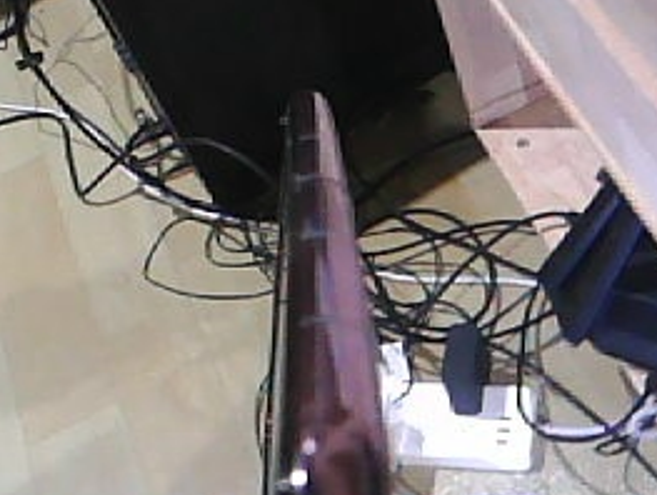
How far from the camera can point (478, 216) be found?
1471mm

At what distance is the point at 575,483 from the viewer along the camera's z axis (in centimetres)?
123.4

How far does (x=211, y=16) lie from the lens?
55.08 inches

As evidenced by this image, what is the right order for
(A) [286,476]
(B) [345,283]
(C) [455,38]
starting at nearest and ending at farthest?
(A) [286,476] < (B) [345,283] < (C) [455,38]

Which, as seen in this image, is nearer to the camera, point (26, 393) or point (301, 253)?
point (301, 253)

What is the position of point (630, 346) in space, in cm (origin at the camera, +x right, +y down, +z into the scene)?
(27.9, 9.1, 114.0)

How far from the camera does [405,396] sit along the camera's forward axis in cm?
133.0

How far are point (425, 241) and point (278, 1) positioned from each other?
12.94 inches

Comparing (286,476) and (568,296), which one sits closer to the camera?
(286,476)

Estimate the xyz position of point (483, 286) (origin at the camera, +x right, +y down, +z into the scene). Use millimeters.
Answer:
(176, 44, 1402)

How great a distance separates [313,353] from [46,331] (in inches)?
59.27

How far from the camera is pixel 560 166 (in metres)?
1.343

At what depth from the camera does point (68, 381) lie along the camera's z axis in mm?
1510

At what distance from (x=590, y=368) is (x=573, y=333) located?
132 millimetres

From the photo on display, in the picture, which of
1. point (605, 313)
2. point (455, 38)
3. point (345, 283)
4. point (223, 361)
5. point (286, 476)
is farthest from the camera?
point (223, 361)

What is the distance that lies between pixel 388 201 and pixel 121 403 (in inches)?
16.09

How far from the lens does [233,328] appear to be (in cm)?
148.8

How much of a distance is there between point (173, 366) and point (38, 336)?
0.689 feet

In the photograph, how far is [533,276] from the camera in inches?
54.82

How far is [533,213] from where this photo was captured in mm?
1305

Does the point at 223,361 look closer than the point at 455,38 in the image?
No

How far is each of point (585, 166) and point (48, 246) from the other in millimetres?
743

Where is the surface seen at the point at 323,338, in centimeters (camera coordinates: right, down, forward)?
(0.0, 0.9, 11.7)
